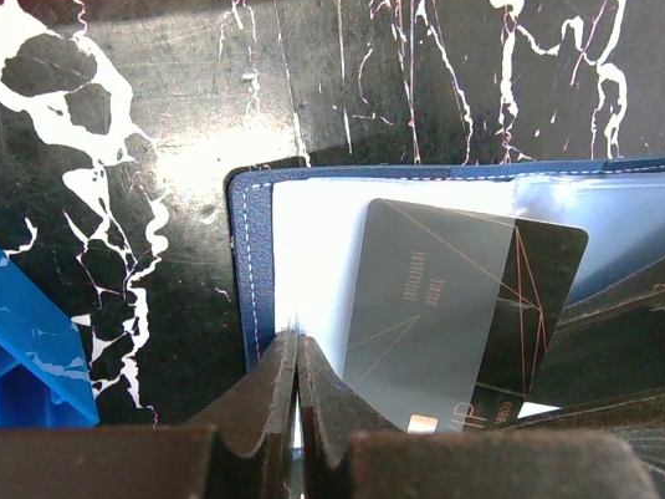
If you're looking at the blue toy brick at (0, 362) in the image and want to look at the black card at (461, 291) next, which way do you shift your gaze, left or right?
right
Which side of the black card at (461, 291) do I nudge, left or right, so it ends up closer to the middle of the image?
right
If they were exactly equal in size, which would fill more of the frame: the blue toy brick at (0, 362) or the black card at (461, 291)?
the blue toy brick
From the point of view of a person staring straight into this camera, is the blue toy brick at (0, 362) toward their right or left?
right
